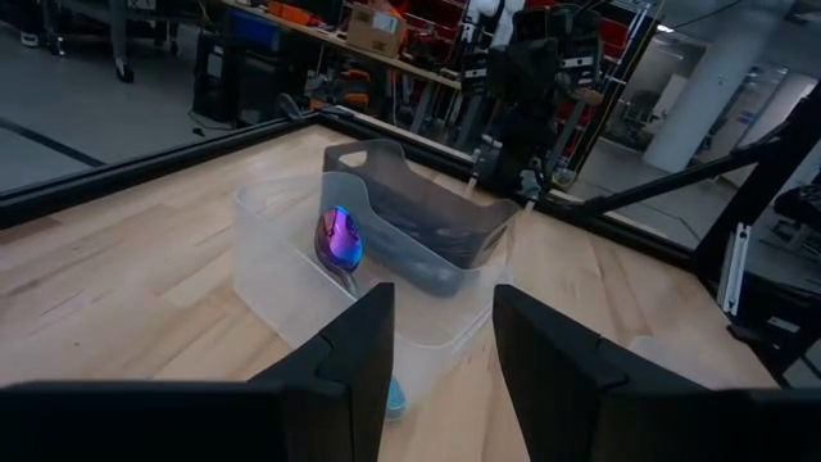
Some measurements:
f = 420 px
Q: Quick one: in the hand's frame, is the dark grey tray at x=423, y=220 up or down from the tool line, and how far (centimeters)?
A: Move 6.2 centimetres down.
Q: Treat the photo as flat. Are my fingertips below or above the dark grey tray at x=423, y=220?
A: In the photo, the fingertips are below the dark grey tray at x=423, y=220.
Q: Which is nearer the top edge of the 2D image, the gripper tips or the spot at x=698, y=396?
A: The gripper tips are closer to the top edge than the spot at x=698, y=396.
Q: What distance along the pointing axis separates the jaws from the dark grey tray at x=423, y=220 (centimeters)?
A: The dark grey tray at x=423, y=220 is 26.6 centimetres ahead.
